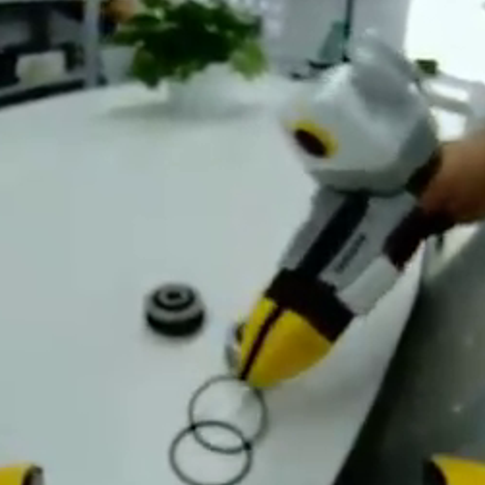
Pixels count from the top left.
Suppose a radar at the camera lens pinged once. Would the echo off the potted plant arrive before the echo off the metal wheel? no
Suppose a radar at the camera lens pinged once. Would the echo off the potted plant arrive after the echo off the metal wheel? yes
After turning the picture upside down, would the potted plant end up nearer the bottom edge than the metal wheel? yes
